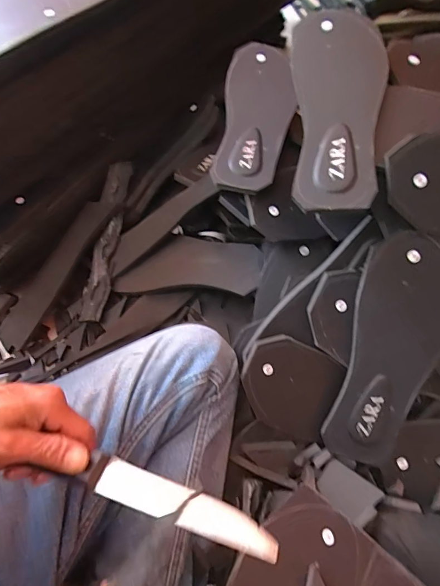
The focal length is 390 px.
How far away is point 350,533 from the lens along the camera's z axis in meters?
0.374

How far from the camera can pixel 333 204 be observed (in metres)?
0.368

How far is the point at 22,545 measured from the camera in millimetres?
338

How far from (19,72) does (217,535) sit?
0.517m

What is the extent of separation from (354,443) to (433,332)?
0.149 metres

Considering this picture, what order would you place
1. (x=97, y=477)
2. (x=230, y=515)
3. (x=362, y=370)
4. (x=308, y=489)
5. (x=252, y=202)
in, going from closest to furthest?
(x=230, y=515) < (x=97, y=477) < (x=308, y=489) < (x=362, y=370) < (x=252, y=202)

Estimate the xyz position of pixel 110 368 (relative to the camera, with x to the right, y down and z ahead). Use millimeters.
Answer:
(-118, 81, 417)

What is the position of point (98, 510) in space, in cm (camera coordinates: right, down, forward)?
(-11.4, 20.6, 36.5)

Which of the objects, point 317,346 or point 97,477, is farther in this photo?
point 317,346

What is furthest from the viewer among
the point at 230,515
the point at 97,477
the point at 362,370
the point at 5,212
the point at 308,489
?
the point at 5,212

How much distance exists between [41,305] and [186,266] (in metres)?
0.226

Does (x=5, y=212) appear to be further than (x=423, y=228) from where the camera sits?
Yes

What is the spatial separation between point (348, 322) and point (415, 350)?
0.075 meters

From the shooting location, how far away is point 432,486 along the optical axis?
431 millimetres

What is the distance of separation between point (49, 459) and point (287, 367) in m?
0.253

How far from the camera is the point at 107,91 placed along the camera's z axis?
0.570 meters

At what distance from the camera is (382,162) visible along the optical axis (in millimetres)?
381

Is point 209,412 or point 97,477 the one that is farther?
point 209,412

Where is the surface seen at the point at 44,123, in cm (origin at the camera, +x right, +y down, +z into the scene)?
(-23.3, -22.5, 51.5)

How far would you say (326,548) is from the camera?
14.13 inches

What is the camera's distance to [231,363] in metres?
0.435

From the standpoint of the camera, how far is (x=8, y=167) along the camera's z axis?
0.519m

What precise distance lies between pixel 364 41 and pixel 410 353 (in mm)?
341
